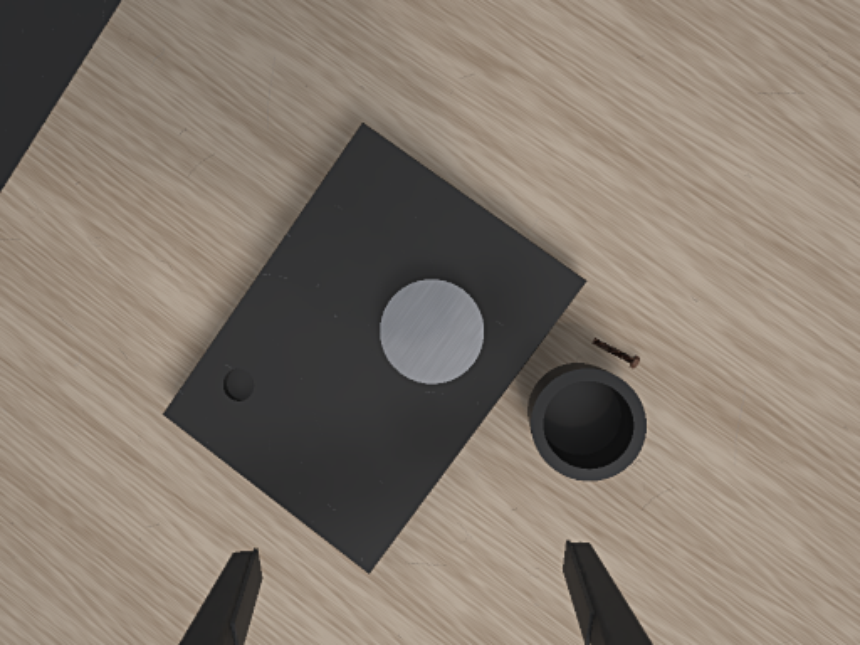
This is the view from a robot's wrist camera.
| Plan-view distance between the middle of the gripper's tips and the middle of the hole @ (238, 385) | 3.5 inches |
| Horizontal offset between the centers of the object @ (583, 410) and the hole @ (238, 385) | 5.5 inches |
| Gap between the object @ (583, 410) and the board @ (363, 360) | 0.4 inches |
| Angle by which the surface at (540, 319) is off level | 0 degrees |
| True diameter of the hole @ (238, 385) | 0.5 inches |
